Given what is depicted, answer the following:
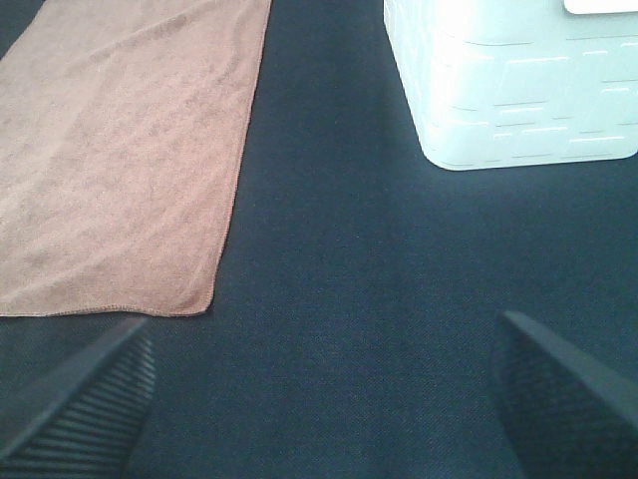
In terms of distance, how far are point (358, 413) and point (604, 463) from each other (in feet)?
0.908

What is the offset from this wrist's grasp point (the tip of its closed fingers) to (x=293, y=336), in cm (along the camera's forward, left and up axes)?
(25.3, 1.9, -5.4)

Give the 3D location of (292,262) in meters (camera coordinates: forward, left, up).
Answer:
(0.414, 0.022, -0.034)

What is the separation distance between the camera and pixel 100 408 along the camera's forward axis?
0.306 feet

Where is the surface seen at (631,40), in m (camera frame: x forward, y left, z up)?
(0.357, -0.222, 0.129)

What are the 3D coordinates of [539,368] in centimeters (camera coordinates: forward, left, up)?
(9.8, -4.3, -2.8)

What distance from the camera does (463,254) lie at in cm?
41.5

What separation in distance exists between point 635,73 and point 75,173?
0.484 metres

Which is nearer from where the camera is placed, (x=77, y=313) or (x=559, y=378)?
(x=559, y=378)

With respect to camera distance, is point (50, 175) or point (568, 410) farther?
point (50, 175)

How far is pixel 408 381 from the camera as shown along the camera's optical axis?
1.152ft

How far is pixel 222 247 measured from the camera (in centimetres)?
42.3

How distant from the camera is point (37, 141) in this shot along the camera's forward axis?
1.641 ft

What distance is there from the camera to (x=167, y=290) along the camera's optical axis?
0.398 m

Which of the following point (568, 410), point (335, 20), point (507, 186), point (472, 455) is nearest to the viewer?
point (568, 410)

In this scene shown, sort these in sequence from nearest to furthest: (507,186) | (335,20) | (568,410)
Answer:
(568,410) → (507,186) → (335,20)

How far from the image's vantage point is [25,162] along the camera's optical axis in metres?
0.482

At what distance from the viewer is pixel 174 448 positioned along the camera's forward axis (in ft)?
1.073

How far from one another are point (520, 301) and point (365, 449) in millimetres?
164

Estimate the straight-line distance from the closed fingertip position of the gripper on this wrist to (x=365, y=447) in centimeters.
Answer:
23.6

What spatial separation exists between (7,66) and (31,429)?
2.059ft

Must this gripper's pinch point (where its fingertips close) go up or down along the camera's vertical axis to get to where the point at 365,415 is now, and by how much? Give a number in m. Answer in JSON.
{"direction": "down", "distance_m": 0.099}

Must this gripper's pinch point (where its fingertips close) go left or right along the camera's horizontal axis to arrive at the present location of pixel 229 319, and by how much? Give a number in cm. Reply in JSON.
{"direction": "left", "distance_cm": 6.9}

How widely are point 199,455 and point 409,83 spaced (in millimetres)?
389

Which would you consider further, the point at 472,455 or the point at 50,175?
the point at 50,175

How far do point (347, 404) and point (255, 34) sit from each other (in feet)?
1.528

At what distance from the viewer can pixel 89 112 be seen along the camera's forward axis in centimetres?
52.6
